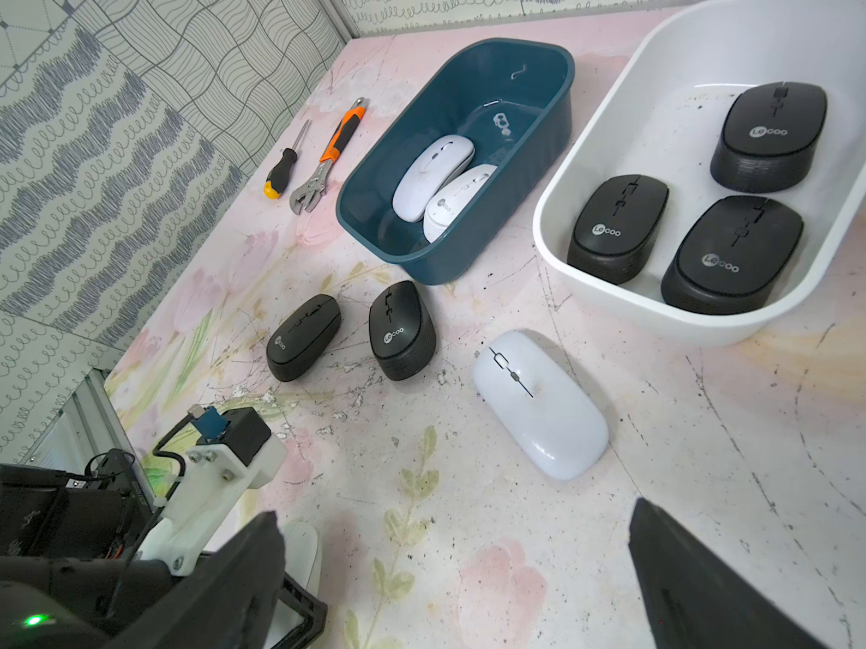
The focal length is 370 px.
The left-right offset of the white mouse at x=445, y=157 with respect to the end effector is 0.01 m left.
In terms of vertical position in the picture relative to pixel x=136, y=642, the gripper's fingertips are further up.
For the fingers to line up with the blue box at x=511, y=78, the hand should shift 0.06 m right.
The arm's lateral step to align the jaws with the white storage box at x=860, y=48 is 0.27 m right.
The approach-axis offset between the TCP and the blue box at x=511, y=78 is 0.40 m.
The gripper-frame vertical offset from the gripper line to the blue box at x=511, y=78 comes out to 0.13 m up.
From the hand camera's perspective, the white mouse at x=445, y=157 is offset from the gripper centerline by 0.06 m up.
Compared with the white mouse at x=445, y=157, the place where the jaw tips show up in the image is lower.
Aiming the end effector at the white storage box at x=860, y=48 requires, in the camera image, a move up.
